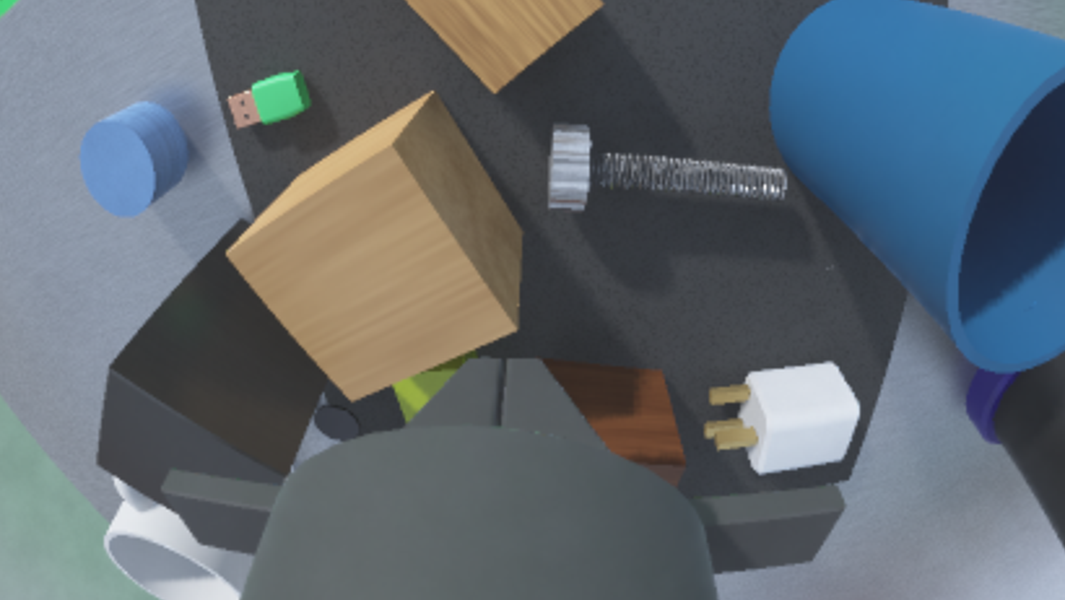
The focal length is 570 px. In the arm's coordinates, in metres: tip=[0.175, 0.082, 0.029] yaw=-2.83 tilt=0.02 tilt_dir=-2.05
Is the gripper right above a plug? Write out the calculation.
Plug: pixel (271, 100)
Spot straight below the gripper: (517, 211)
Gap right in the picture ~ -0.084 m
Gap up in the picture ~ 0.049 m
Picture right, in the arm's axes = (cos(yaw), sin(yaw)) = (cos(-2.83), sin(-2.83)) = (-0.952, -0.307)
Picture up, in the arm's axes = (-sin(yaw), cos(yaw)) = (0.307, -0.952)
Move = gap right * picture right + gap up * picture up = -0.084 * (-0.952, -0.307) + 0.049 * (0.307, -0.952) = (0.095, -0.021) m
Target = tip + move = (0.175, 0.082) + (0.095, -0.021) = (0.270, 0.061) m
Length of the move = sqrt(0.095**2 + (-0.021)**2) = 0.097 m
Lined up (within 0.02 m)? 0.097 >= 0.02, so no
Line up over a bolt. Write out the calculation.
Bolt: pixel (648, 172)
Spot straight below the gripper: (517, 211)
Gap right in the picture ~ 0.044 m
Gap up in the picture ~ 0.023 m
Picture right, in the arm's axes = (cos(yaw), sin(yaw)) = (cos(-2.83), sin(-2.83)) = (-0.952, -0.307)
Picture up, in the arm's axes = (-sin(yaw), cos(yaw)) = (0.307, -0.952)
Move = gap right * picture right + gap up * picture up = 0.044 * (-0.952, -0.307) + 0.023 * (0.307, -0.952) = (-0.035, -0.035) m
Target = tip + move = (0.175, 0.082) + (-0.035, -0.035) = (0.140, 0.047) m
Length of the move = sqrt((-0.035)**2 + (-0.035)**2) = 0.049 m
Lined up already (within 0.02 m)? 0.049 >= 0.02, so no
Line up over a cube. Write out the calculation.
Cube: pixel (388, 253)
Spot straight below the gripper: (517, 211)
Gap right in the picture ~ -0.031 m
Gap up in the picture ~ 0.016 m (measured parallel to the ground, though from here the point appears below the landing spot)
Picture right, in the arm's axes = (cos(yaw), sin(yaw)) = (cos(-2.83), sin(-2.83)) = (-0.952, -0.307)
Picture up, in the arm's axes = (-sin(yaw), cos(yaw)) = (0.307, -0.952)
Move = gap right * picture right + gap up * picture up = -0.031 * (-0.952, -0.307) + 0.016 * (0.307, -0.952) = (0.034, -0.006) m
Target = tip + move = (0.175, 0.082) + (0.034, -0.006) = (0.209, 0.076) m
Length of the move = sqrt(0.034**2 + (-0.006)**2) = 0.035 m
Lined up already (within 0.02 m)? 0.035 >= 0.02, so no
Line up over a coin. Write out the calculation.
Coin: pixel (336, 422)
Spot straight below the gripper: (517, 211)
Gap right in the picture ~ -0.092 m
Gap up in the picture ~ -0.109 m
Picture right, in the arm's axes = (cos(yaw), sin(yaw)) = (cos(-2.83), sin(-2.83)) = (-0.952, -0.307)
Picture up, in the arm's axes = (-sin(yaw), cos(yaw)) = (0.307, -0.952)
Move = gap right * picture right + gap up * picture up = -0.092 * (-0.952, -0.307) + (-0.109) * (0.307, -0.952) = (0.054, 0.132) m
Target = tip + move = (0.175, 0.082) + (0.054, 0.132) = (0.229, 0.214) m
Length of the move = sqrt(0.054**2 + 0.132**2) = 0.143 m
Lined up already (within 0.02 m)? 0.143 >= 0.02, so no
